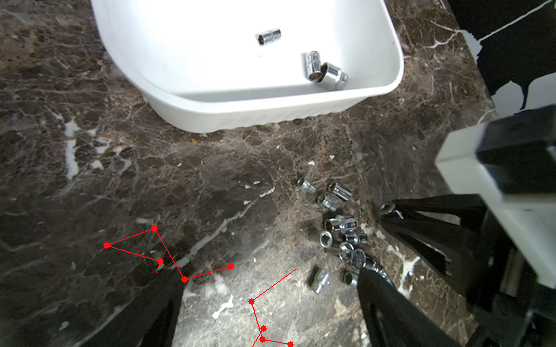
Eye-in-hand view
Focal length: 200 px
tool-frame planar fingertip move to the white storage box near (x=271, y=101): Left: 0.002 metres / up: 0.067 metres.
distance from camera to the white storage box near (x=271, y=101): 0.126 metres.
